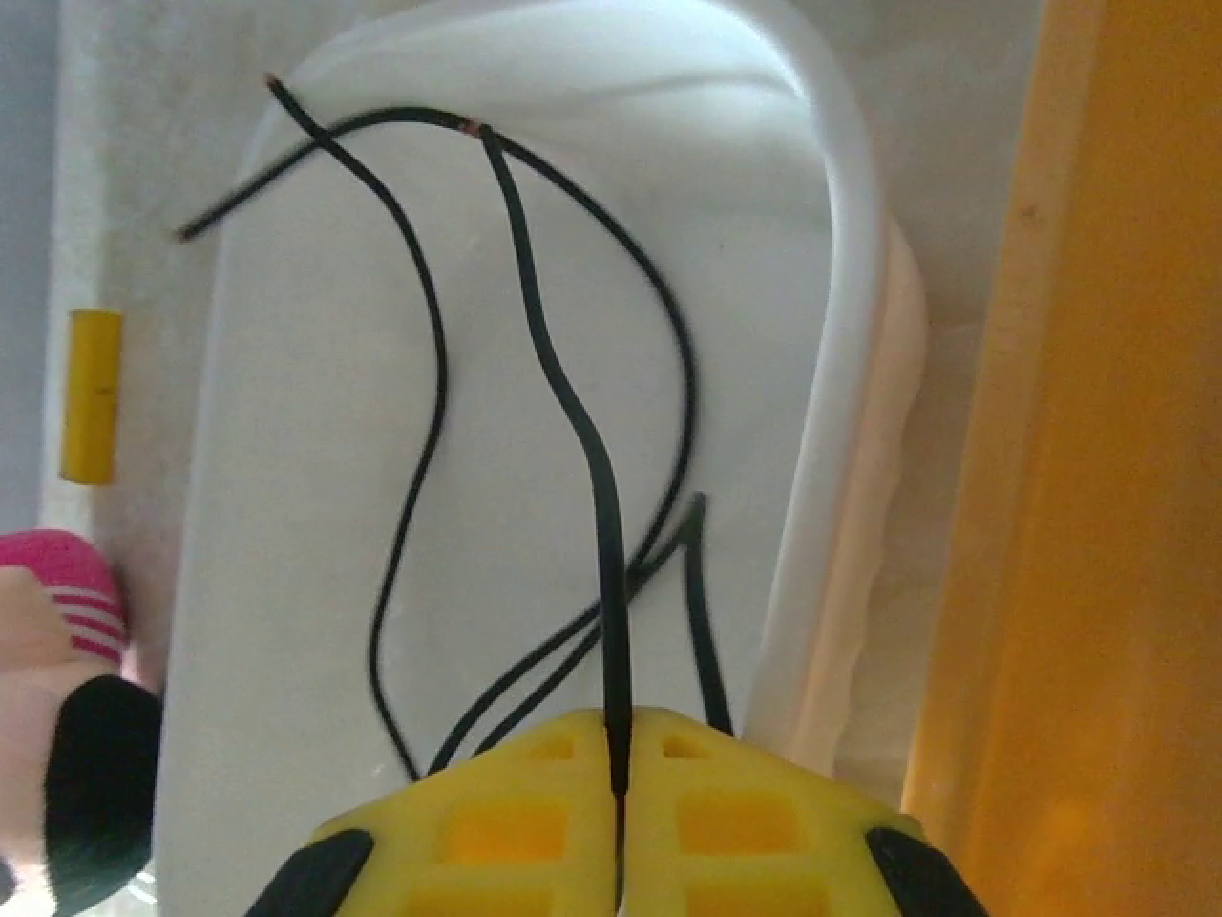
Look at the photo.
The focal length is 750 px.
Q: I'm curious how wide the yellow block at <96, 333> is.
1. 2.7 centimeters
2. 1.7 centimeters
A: 1
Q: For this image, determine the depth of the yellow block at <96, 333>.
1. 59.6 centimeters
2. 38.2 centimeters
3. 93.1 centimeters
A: 2
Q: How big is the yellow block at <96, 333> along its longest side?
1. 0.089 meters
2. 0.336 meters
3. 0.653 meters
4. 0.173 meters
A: 1
